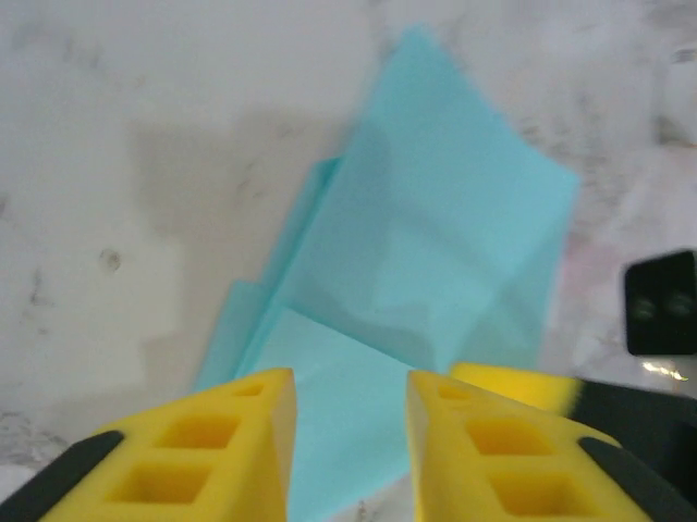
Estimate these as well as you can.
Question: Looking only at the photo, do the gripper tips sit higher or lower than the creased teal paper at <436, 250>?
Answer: Lower

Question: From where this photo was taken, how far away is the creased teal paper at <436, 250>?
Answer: 16.7cm

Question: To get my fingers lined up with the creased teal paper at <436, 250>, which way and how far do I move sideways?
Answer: Right: 3.2cm

